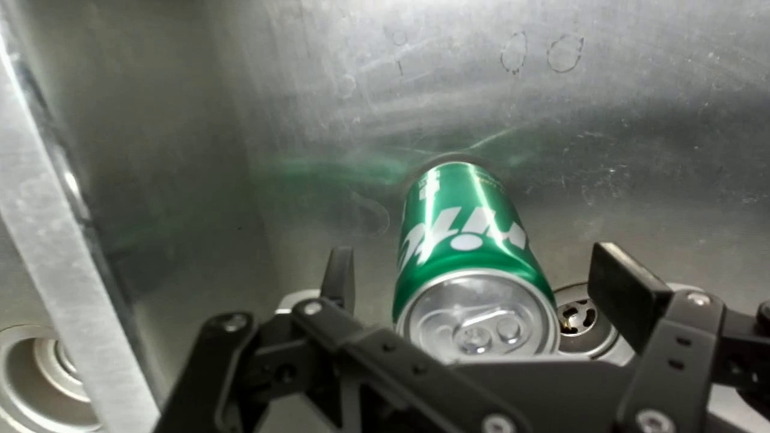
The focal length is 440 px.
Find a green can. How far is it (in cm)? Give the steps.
Pixel: (474, 310)
Edges: (399, 272), (532, 253)
Size in the image = √((532 − 399)² + (272 − 253)²) = 134 px
True size ≈ 4.7 cm
Distance from the camera = focal length × true size ÷ size in the image = 440 × 4.7 ÷ 134 = 15.4 cm
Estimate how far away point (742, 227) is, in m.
0.237
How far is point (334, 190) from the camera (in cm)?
25.0
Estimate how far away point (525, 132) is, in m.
0.229
